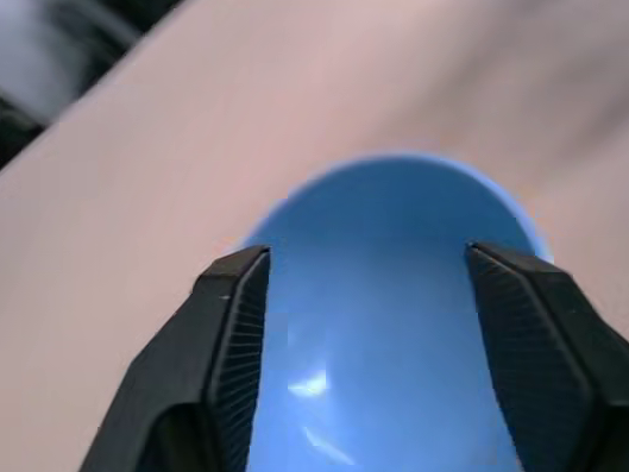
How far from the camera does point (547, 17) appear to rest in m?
0.27

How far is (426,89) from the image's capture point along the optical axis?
0.976 feet

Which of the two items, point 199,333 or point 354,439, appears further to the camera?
point 354,439

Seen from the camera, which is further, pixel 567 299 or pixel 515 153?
pixel 515 153

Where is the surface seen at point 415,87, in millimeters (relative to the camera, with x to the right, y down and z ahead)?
(66, -98, 303)

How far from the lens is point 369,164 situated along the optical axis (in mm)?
191

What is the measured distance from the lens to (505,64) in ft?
0.89

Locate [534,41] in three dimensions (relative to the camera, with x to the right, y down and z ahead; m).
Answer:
(0.130, -0.115, 0.268)

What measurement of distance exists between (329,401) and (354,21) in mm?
291

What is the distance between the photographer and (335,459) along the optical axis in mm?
206

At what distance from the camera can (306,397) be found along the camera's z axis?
0.22 meters

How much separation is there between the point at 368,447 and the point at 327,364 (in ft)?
0.13

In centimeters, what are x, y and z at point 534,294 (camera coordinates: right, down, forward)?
(3.3, 0.9, 7.1)

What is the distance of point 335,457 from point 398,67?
247mm

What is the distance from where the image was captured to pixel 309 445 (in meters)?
0.21

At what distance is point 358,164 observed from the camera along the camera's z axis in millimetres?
193

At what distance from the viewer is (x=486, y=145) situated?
0.26 metres

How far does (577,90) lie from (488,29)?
0.263 ft

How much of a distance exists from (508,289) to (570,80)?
0.22 metres

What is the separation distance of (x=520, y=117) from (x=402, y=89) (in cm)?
8.5
